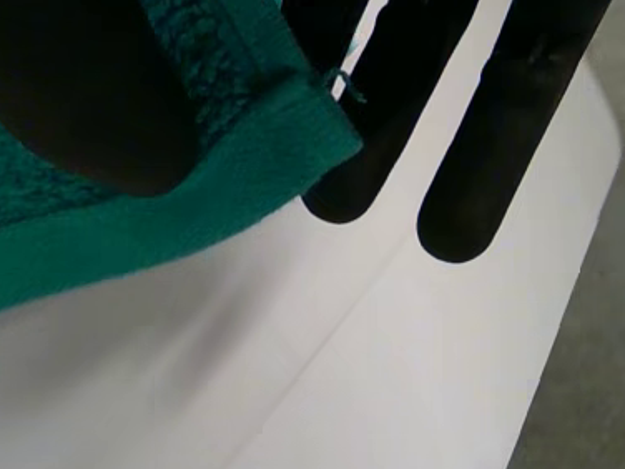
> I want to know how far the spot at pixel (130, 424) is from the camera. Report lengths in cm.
The spot at pixel (130, 424) sits about 20.5 cm away.
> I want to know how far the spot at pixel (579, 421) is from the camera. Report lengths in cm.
The spot at pixel (579, 421) sits about 90.1 cm away.
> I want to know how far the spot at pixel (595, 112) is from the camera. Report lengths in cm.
The spot at pixel (595, 112) sits about 64.4 cm away.
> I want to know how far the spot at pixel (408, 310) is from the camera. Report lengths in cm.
The spot at pixel (408, 310) sits about 32.9 cm away.
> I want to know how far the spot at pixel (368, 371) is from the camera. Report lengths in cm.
The spot at pixel (368, 371) sits about 29.5 cm away.
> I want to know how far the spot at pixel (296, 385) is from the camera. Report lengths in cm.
The spot at pixel (296, 385) sits about 26.2 cm away.
